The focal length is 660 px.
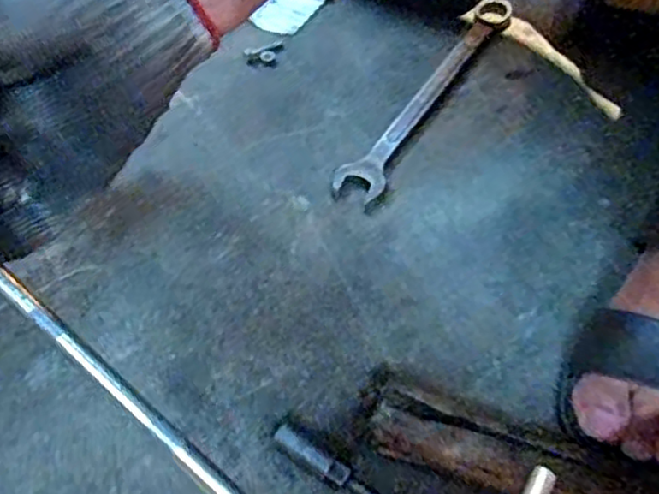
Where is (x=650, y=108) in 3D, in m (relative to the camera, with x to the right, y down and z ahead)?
(0.250, -0.111, 0.567)

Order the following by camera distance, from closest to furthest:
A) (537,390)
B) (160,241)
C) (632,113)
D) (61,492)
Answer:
1. (61,492)
2. (537,390)
3. (160,241)
4. (632,113)

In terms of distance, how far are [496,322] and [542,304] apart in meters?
0.034

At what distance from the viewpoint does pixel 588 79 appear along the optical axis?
60.5 cm

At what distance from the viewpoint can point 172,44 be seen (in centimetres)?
24.2

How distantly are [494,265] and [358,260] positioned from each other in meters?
0.097

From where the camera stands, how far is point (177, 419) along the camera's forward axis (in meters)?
0.427

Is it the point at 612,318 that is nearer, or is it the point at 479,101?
the point at 612,318

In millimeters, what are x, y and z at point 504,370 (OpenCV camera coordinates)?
(112, 80, 458)

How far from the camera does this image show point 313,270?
0.490 metres

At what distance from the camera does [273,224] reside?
0.510m

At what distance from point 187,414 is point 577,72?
438mm

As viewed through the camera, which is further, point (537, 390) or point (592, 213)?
point (592, 213)

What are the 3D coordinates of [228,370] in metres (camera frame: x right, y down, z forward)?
(-0.070, 0.084, 0.449)

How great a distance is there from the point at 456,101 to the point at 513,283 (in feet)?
0.570

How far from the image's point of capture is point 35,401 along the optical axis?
1.405 feet

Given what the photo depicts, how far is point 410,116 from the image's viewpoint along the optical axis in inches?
22.06

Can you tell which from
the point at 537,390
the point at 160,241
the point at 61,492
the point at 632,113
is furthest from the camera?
the point at 632,113

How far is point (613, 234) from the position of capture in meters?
0.513

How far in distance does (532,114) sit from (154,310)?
348mm

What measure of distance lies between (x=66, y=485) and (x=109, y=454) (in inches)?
1.27

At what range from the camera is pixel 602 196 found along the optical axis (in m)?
0.528
